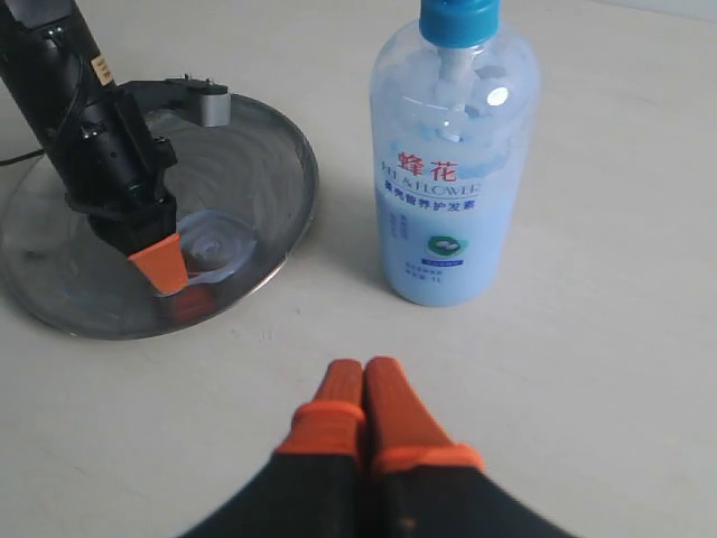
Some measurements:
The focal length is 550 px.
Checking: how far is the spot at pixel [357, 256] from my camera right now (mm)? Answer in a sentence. The camera is separated from the spot at pixel [357, 256] by 435 millimetres.
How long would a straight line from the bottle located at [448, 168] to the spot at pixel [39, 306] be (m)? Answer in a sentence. The distance of the bottle located at [448, 168] from the spot at pixel [39, 306] is about 0.330 metres.
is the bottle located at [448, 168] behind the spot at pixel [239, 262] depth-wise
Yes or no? No
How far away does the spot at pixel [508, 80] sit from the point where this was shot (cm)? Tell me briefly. The spot at pixel [508, 80] sits 26.6 centimetres from the camera.
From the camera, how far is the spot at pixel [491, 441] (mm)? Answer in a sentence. Seen from the camera, the spot at pixel [491, 441] lies at a depth of 348 millimetres.
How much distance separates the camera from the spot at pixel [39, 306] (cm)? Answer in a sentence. Looking through the camera, the spot at pixel [39, 306] is about 42.2 centimetres away.
